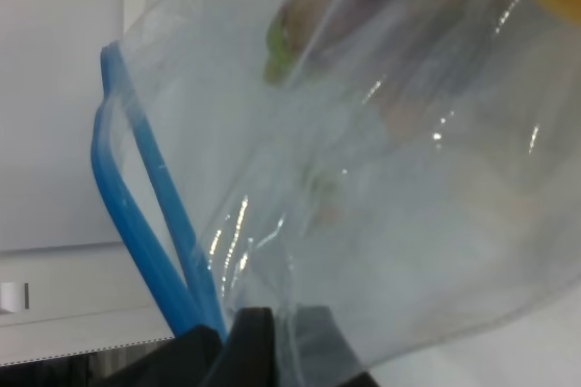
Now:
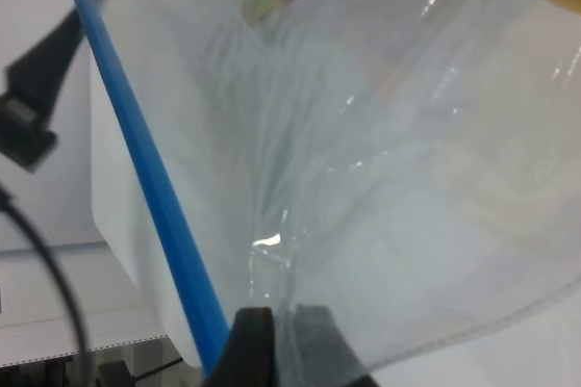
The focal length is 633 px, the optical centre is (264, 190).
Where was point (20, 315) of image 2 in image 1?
[47, 312]
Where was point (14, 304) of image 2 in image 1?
[41, 300]
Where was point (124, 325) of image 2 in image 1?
[149, 324]
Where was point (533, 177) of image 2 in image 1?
out of view
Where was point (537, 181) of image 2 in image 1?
out of view
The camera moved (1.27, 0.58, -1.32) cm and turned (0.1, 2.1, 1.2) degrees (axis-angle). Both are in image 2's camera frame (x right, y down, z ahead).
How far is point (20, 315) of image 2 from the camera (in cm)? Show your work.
Same point in image 1: (47, 312)
Lens distortion: small
Without the rotation = (47, 312) rotated by (-0.1, -2.1, -1.2) degrees = (23, 320)
Shift in y = 320 - 315 = 5 px, too small to triangulate
Depth ~ 144.3 cm
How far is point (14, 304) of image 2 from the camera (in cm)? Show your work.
Same point in image 1: (41, 300)
Lens distortion: small
Without the rotation = (41, 300) rotated by (-0.1, -2.1, -1.2) degrees = (17, 308)
Shift in y = 308 - 304 = 4 px, too small to triangulate
Depth ~ 142.6 cm
